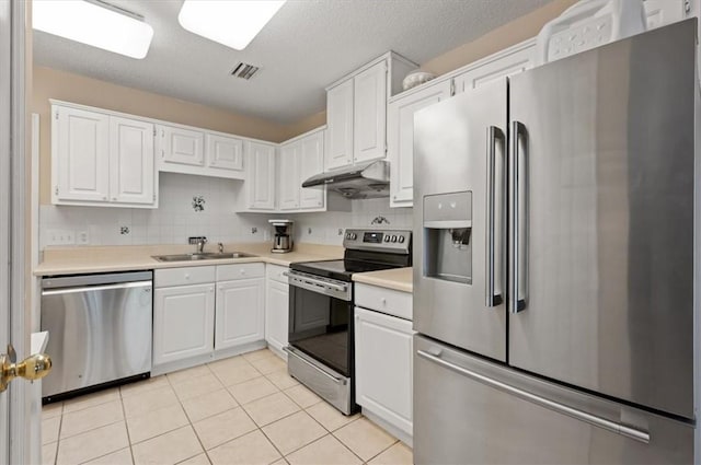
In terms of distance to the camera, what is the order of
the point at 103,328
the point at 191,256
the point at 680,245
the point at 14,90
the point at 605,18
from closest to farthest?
the point at 14,90, the point at 680,245, the point at 605,18, the point at 103,328, the point at 191,256

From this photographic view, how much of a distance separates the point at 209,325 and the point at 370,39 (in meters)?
2.57

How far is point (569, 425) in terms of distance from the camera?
3.27 feet

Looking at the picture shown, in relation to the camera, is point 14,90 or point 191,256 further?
point 191,256

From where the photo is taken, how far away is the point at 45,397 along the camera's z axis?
210 centimetres

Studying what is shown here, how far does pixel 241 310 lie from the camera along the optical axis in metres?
2.94

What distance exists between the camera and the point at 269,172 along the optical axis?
11.7 ft

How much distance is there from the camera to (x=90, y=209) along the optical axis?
109 inches

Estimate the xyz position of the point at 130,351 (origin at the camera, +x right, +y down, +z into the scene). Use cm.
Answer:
(-162, 88, 238)

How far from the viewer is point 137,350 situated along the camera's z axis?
2.41 metres

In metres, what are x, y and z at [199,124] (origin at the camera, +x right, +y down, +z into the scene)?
(-1.57, -1.13, 3.36)

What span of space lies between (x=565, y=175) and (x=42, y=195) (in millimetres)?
3509

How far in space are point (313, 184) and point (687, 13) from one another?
2183 millimetres

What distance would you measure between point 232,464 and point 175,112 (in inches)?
121

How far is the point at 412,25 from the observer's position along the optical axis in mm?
2031

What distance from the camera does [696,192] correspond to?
31.7 inches

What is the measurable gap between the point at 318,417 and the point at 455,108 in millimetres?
1913

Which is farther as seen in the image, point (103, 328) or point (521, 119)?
point (103, 328)

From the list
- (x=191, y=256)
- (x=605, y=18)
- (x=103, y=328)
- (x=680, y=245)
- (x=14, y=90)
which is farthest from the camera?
(x=191, y=256)

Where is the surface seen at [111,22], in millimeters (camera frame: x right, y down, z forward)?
(-1335, -1173, 1798)

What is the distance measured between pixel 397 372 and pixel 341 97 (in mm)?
2163

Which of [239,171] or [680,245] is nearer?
[680,245]

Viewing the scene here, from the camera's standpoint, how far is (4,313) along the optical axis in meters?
0.56
